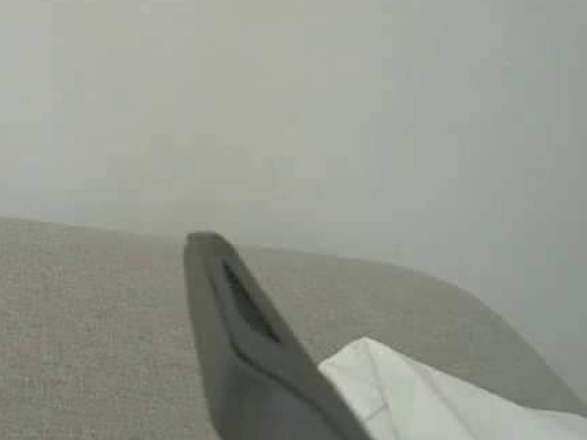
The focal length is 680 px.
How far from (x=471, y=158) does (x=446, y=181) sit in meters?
0.03

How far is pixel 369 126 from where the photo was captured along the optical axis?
2.015ft

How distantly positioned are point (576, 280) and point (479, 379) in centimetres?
33.3

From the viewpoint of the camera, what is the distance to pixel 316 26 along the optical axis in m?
0.56

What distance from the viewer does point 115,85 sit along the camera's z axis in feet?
1.76

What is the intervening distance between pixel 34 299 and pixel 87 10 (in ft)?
0.82

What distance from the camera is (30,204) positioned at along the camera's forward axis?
0.57 m

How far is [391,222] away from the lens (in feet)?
2.20

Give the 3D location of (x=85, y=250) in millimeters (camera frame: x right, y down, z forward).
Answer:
(-133, 22, 435)

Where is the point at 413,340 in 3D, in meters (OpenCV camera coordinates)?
(0.068, 0.073, 0.467)

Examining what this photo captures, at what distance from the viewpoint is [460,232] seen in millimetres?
694

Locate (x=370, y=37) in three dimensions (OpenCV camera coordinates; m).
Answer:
(0.058, -0.144, 0.572)

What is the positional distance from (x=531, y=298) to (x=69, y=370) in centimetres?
53.8

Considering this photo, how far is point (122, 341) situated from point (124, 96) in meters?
0.25

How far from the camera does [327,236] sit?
0.66m

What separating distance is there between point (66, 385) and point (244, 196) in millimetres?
332

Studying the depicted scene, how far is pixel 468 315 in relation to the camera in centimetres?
54.3

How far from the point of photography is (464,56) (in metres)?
0.60
